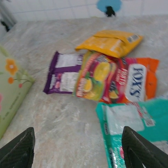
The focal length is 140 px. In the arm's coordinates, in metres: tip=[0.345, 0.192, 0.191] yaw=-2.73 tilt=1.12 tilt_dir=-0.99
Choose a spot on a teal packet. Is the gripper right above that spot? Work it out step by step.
Teal packet: at (141, 119)
Going straight down, the gripper lands at: (112, 162)
Gap right in the image ≈ 0.056 m
Gap up in the image ≈ 0.059 m
Image right, in the arm's axes = (cos(yaw), sin(yaw)) = (cos(-2.73), sin(-2.73)) = (-0.916, -0.400)
Image up, in the arm's axes = (-sin(yaw), cos(yaw)) = (0.400, -0.916)
Move = gap right × image right + gap up × image up = 0.056 × (-0.916, -0.400) + 0.059 × (0.400, -0.916) = (-0.028, -0.076) m
Goal = tip + move = (0.345, 0.192) + (-0.028, -0.076) = (0.317, 0.116) m
Distance to move = √((-0.028)² + (-0.076)²) = 0.081 m
Lined up (within 0.02 m)? 0.081 ≥ 0.02, so no
